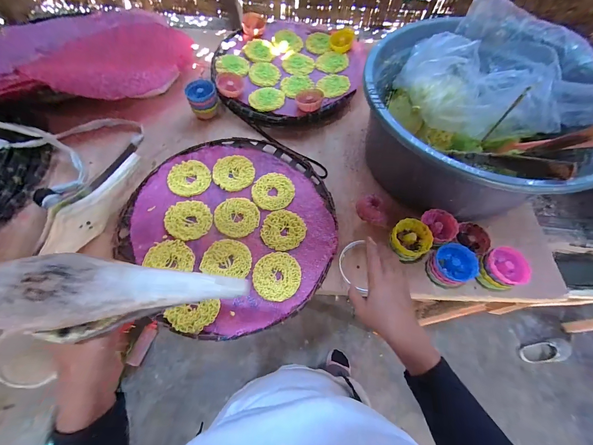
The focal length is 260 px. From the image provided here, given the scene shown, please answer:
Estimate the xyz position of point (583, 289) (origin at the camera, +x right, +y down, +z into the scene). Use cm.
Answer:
(85.3, 19.8, 77.4)

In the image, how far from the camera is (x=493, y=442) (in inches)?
11.68

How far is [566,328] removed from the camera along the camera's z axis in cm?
122.9

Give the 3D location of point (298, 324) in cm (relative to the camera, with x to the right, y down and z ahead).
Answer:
(0.7, 48.3, 123.5)

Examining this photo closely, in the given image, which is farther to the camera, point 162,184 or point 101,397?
point 162,184

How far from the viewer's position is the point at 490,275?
16.29 inches

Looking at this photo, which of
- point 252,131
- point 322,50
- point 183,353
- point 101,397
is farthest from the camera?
point 183,353

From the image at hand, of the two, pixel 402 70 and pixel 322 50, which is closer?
pixel 402 70

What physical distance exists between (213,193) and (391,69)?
1.441ft

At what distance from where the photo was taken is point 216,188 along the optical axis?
0.506 meters

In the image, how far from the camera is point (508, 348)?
3.958ft

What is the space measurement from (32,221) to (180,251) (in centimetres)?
26.3

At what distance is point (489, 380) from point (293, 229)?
131.6 centimetres

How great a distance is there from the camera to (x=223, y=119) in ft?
1.964

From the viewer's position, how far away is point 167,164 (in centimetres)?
51.3

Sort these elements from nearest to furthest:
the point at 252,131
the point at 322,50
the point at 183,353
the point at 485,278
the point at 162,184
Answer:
the point at 485,278, the point at 162,184, the point at 252,131, the point at 322,50, the point at 183,353

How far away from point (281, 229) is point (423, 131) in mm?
358

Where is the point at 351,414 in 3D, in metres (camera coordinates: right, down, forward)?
(0.056, 0.197, 0.266)

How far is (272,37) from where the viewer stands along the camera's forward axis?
0.664 meters

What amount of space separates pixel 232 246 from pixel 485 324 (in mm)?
1330

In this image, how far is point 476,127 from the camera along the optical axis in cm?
49.4

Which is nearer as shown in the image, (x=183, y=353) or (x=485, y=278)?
(x=485, y=278)

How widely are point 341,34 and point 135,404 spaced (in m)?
1.534
